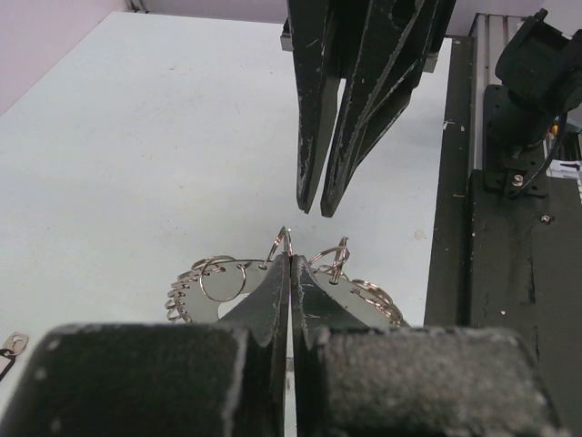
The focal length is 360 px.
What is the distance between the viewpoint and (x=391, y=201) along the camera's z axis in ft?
1.450

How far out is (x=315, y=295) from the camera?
101mm

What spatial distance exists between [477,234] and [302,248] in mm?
202

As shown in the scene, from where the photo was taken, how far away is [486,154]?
0.456 metres

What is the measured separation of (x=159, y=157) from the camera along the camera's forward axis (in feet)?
1.676

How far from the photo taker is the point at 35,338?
0.376m

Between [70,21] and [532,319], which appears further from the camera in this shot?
[70,21]

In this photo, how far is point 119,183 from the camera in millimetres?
488

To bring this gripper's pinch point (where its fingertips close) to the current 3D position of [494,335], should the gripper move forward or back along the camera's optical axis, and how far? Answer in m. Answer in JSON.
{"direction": "back", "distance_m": 0.115}

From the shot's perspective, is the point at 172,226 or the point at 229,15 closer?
the point at 172,226

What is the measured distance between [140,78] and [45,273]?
372 millimetres

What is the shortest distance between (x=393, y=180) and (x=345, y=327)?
0.406 m

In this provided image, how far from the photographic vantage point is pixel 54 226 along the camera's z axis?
456 mm

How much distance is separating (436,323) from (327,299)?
307 mm

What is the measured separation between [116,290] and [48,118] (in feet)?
1.183

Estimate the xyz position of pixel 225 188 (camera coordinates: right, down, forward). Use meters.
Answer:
(-0.090, -0.044, 0.470)

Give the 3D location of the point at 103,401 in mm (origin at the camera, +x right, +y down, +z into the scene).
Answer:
(-17, 16, 31)

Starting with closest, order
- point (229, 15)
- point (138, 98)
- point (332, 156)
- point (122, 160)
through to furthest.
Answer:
point (332, 156) → point (122, 160) → point (138, 98) → point (229, 15)

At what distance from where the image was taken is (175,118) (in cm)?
55.5

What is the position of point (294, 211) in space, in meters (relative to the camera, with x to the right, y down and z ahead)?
(0.000, -0.012, 0.442)

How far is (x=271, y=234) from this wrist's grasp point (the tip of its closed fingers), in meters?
0.277

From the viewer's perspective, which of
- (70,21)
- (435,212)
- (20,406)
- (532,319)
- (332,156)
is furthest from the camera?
(70,21)

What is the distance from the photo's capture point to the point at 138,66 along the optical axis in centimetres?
63.8

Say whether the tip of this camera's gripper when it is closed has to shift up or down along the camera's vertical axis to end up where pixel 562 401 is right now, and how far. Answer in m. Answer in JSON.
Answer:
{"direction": "down", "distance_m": 0.139}

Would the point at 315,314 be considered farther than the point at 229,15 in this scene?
No

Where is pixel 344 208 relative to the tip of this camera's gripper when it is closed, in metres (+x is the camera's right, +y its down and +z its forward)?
(0.064, -0.033, 0.290)

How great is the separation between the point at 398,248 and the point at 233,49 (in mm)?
483
